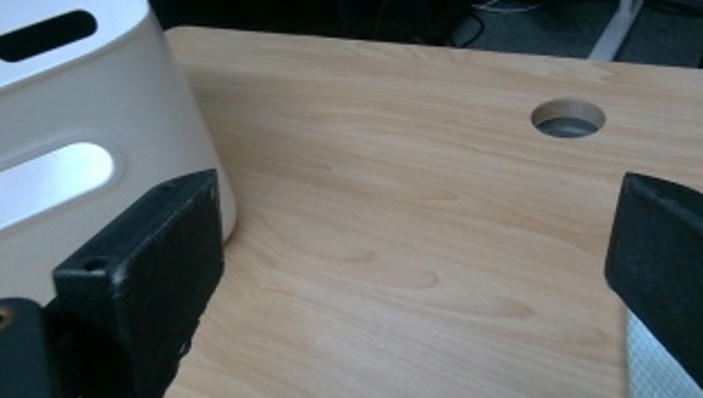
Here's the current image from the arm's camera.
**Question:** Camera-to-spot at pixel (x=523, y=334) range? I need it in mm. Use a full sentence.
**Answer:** In this image, the depth of the spot at pixel (x=523, y=334) is roughly 228 mm.

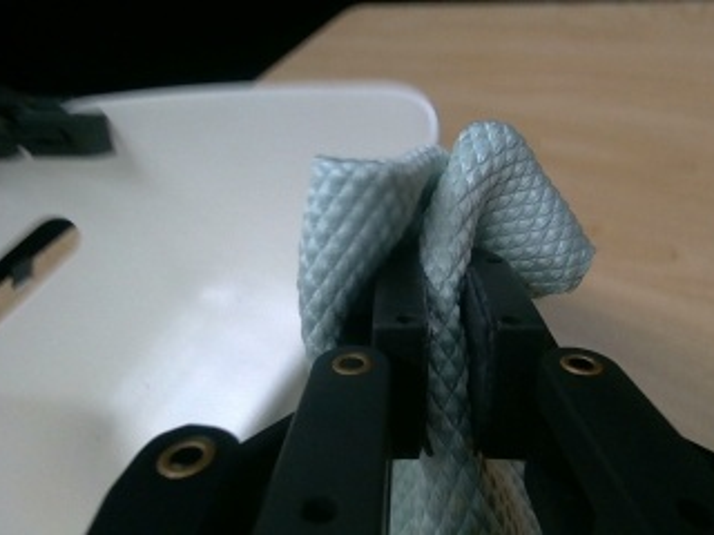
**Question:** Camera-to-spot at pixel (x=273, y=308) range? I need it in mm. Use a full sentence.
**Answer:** In this image, the depth of the spot at pixel (x=273, y=308) is roughly 326 mm.

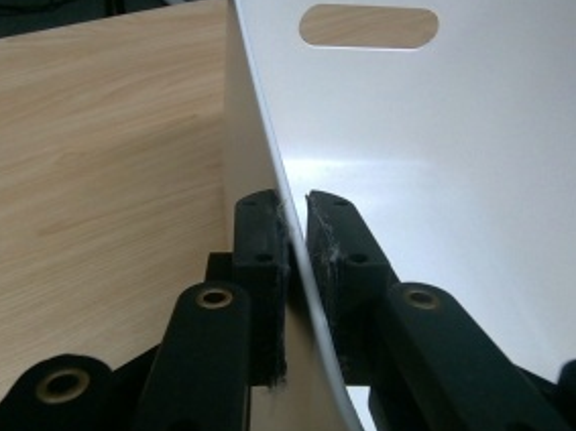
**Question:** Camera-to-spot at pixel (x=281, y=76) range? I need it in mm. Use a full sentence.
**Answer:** In this image, the depth of the spot at pixel (x=281, y=76) is roughly 270 mm.

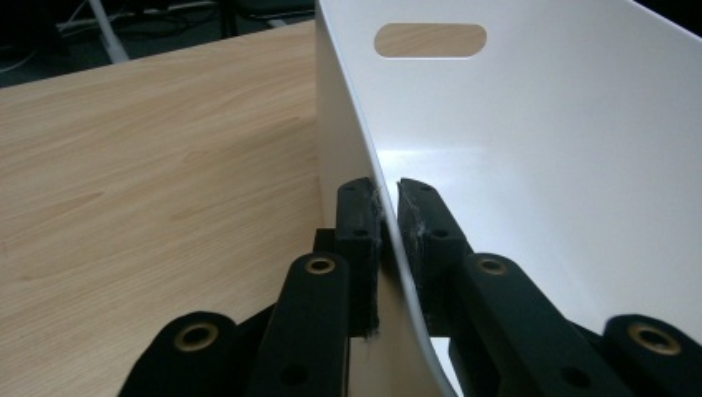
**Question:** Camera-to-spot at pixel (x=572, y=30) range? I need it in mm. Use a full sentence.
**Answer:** In this image, the depth of the spot at pixel (x=572, y=30) is roughly 236 mm.

